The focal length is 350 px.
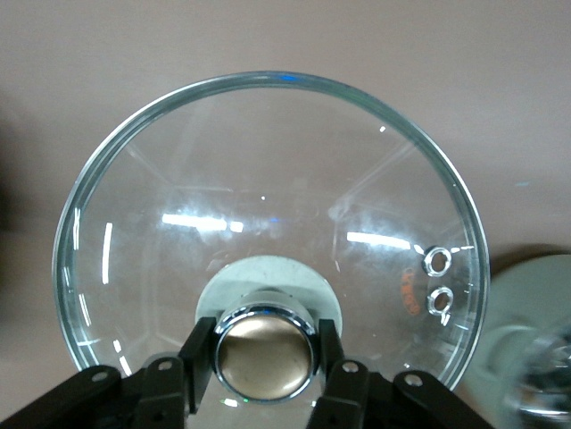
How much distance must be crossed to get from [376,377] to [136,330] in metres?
0.171

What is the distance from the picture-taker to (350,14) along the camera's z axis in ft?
1.325

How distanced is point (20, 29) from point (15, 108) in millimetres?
95

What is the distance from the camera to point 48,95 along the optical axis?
0.437 meters

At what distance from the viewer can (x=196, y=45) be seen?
417 mm

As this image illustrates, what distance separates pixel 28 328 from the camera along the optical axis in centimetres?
51.2

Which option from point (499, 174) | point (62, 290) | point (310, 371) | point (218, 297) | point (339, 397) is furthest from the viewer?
point (499, 174)

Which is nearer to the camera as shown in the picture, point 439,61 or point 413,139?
point 413,139

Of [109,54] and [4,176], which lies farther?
[4,176]

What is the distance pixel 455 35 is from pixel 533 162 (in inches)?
7.27

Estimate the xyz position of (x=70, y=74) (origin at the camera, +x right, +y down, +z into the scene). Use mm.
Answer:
(-274, -180, 430)

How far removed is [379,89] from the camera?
1.379 ft

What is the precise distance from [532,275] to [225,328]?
40.1 centimetres

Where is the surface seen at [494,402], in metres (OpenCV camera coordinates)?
(0.215, 0.192, 0.358)

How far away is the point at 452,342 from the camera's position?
0.208 meters

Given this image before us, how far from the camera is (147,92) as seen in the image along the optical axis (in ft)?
1.416

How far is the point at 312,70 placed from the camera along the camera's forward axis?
419 millimetres

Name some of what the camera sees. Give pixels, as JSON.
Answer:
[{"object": "lid", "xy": [268, 206]}]
